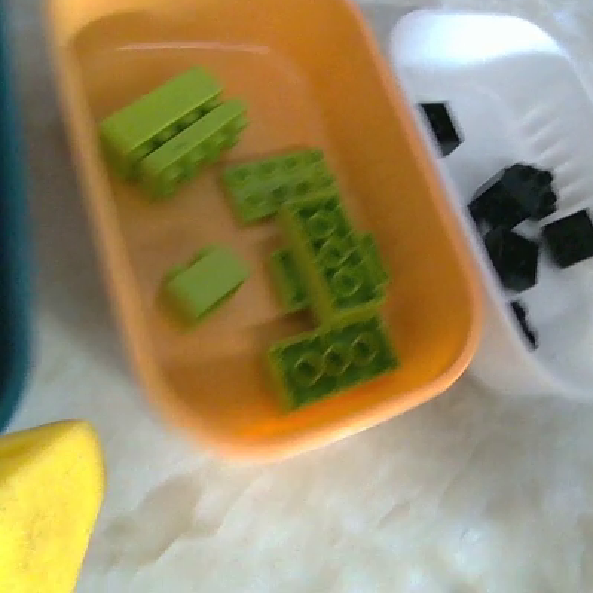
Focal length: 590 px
Question: Which one is more distant from the lens: the small lime green lego near (202, 284) or the orange-yellow tray? Return JSON.
Answer: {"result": "orange-yellow tray"}

Question: Any idea how wide the small lime green lego near (202, 284) is? [inches] No need to be exact. Return JSON.
Answer: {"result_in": 1}

Question: Estimate the true distance between the orange-yellow tray near (140, 12) and the small lime green lego near (202, 284). [inches] No need to be exact. Return JSON.
Answer: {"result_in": 6}

